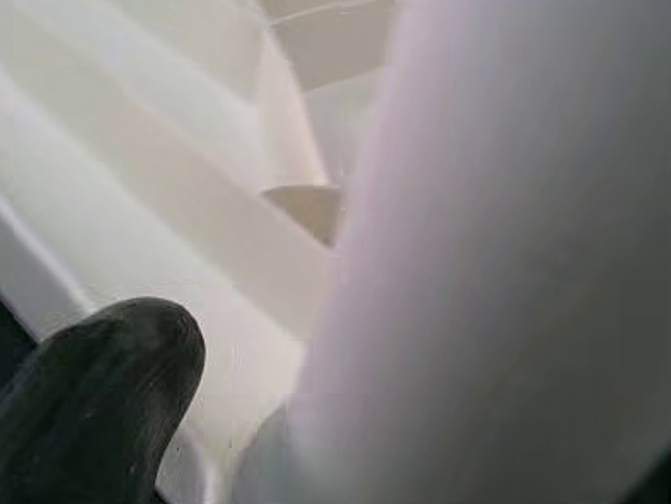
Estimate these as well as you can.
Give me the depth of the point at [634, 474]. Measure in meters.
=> 0.071 meters, roughly.
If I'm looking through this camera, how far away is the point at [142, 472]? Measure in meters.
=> It's about 0.073 meters away.
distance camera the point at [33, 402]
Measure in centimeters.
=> The camera is 6.5 centimeters from the point at [33, 402].
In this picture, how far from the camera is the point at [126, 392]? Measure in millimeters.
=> I'd estimate 72 millimeters.
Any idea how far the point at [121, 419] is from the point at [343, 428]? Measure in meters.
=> It's about 0.022 meters.
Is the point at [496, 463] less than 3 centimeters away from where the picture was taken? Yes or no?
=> no
